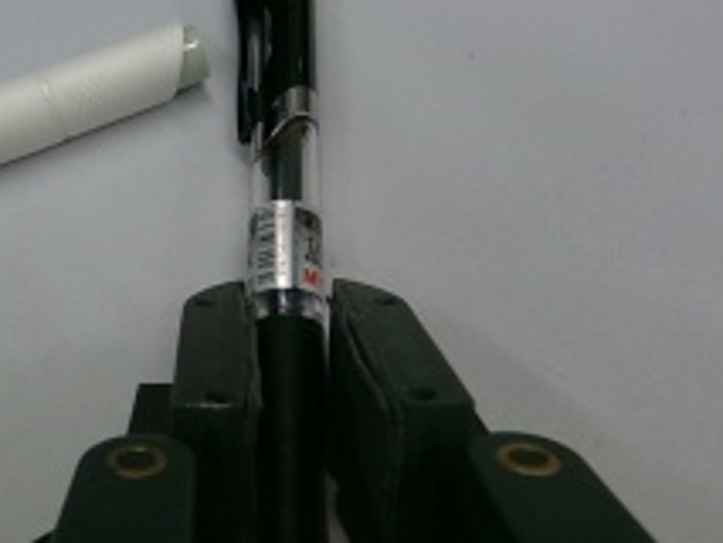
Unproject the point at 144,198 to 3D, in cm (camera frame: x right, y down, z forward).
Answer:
(-3.8, -1.3, 12.5)

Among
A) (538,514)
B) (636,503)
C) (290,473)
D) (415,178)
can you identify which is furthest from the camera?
(415,178)

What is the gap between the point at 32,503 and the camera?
0.325ft

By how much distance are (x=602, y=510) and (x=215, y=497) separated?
34mm

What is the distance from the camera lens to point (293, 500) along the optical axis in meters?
0.082

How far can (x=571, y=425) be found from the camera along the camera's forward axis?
115 millimetres

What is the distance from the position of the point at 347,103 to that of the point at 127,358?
6.2 centimetres

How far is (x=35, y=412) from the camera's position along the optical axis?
4.14 inches

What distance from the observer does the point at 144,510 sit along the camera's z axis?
59 millimetres

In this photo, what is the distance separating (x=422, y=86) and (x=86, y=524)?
0.108m

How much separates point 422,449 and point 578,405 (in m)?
0.052

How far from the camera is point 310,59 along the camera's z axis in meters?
0.125

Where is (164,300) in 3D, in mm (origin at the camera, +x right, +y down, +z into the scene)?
(-32, 5, 116)

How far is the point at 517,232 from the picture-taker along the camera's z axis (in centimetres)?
13.0

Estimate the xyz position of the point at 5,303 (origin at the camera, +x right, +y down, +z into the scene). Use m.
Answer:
(-0.058, 0.005, 0.113)

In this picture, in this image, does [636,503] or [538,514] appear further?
[636,503]

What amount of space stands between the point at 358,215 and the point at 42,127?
56mm

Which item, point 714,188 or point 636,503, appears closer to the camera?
point 636,503

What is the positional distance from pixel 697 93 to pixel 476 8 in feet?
0.141

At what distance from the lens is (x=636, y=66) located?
0.150 m

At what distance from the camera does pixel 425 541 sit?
7.4 centimetres

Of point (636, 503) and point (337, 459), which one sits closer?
point (337, 459)

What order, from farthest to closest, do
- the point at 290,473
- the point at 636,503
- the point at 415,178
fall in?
1. the point at 415,178
2. the point at 636,503
3. the point at 290,473
